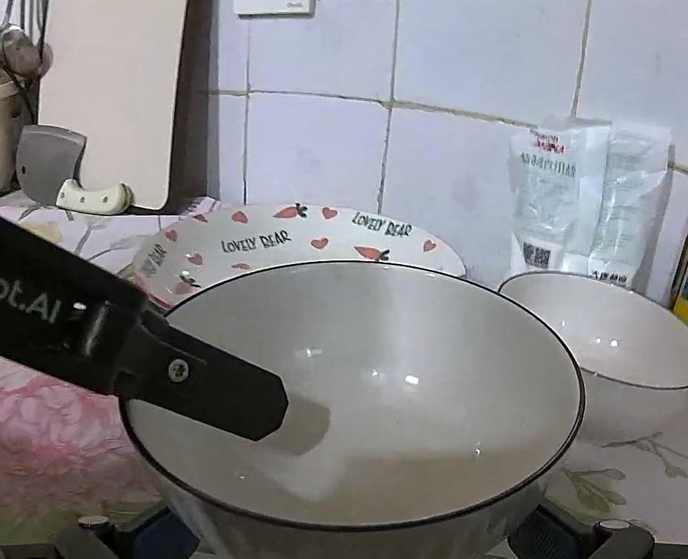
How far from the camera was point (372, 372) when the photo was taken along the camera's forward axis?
0.567 feet

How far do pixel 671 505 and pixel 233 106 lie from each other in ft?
1.651

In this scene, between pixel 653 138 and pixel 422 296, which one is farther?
pixel 653 138

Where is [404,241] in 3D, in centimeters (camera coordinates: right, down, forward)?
(4.3, -2.7, 38.8)

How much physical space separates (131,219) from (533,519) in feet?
1.665

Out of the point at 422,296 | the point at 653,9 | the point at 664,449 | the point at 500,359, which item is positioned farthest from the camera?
the point at 653,9

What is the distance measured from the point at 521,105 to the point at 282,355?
1.046ft

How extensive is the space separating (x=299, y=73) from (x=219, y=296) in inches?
14.79

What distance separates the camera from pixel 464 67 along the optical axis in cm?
40.8

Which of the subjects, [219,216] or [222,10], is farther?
[222,10]

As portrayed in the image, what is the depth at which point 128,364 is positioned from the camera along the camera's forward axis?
9.4 cm

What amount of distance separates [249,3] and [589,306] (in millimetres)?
403

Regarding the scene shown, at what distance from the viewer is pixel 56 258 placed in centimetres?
8.0

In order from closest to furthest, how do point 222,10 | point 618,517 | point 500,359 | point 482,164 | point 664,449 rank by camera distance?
point 500,359 → point 618,517 → point 664,449 → point 482,164 → point 222,10

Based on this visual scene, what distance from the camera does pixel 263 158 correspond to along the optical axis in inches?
20.99

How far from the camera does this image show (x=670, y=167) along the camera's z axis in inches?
13.81

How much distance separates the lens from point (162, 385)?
10.8 centimetres

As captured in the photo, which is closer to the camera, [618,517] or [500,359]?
[500,359]

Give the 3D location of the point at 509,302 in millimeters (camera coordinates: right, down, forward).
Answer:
(49, 6, 156)

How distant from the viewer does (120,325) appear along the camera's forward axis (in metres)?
0.090

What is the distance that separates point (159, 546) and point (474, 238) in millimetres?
395

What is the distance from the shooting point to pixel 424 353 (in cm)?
16.9

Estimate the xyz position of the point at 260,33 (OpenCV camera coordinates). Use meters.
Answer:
(-0.079, -0.240, 0.484)
